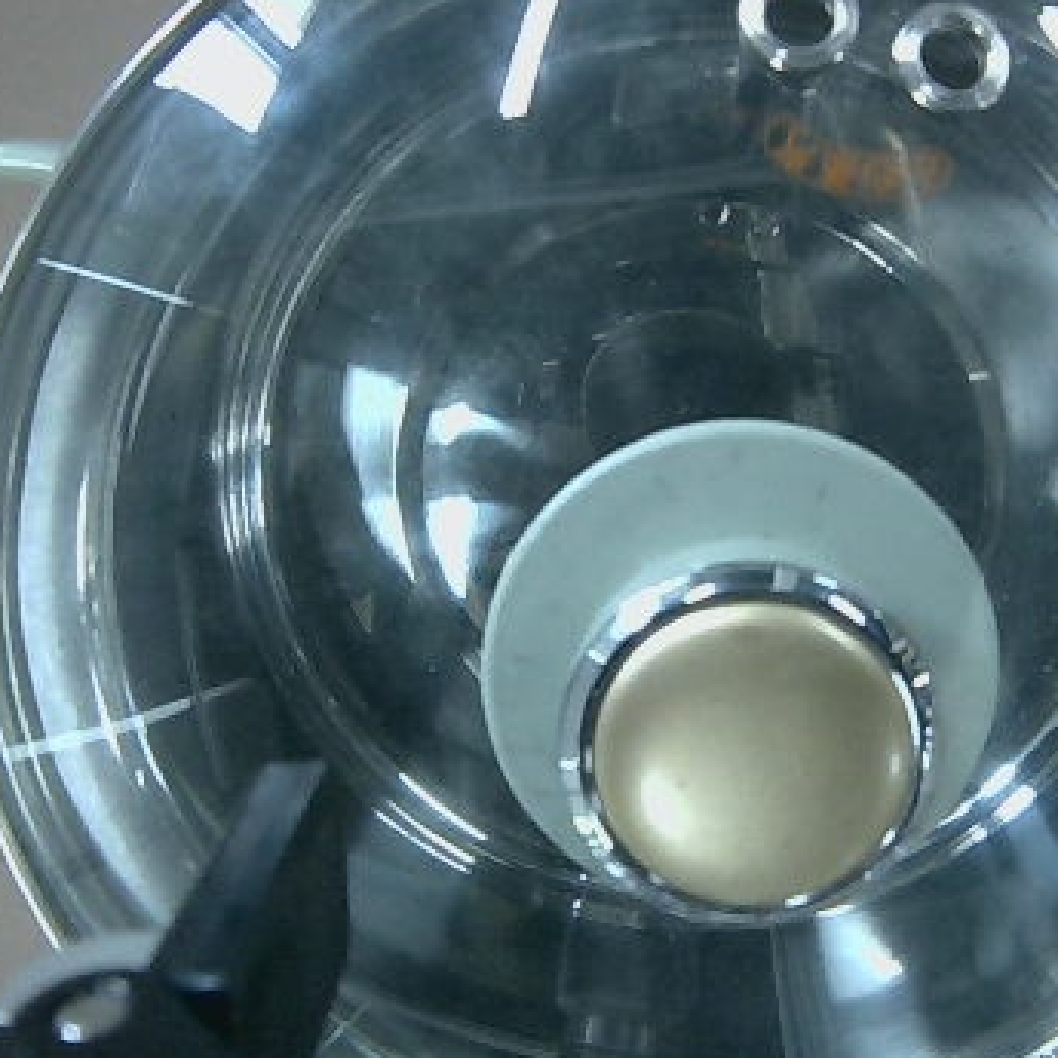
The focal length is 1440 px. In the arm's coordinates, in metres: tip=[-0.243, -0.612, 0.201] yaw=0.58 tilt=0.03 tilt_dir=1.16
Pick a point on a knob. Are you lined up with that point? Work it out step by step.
Knob: pixel (759, 746)
Where the gripper would land: (768, 794)
Gap right in the image ≈ 0.000 m
Gap up in the image ≈ 0.005 m
Image right, in the arm's axes = (cos(yaw), sin(yaw)) = (cos(0.58), sin(0.58)) = (0.836, 0.548)
Image up, in the arm's axes = (-sin(yaw), cos(yaw)) = (-0.548, 0.836)
Move = gap right × image right + gap up × image up = 0.000 × (0.836, 0.548) + 0.005 × (-0.548, 0.836) = (-0.003, 0.004) m
Target = tip + move = (-0.243, -0.612) + (-0.003, 0.004) = (-0.246, -0.608) m
Length of the move = √((-0.003)² + 0.004²) = 0.005 m
Lined up (within 0.02 m)? 0.005 < 0.02, so yes
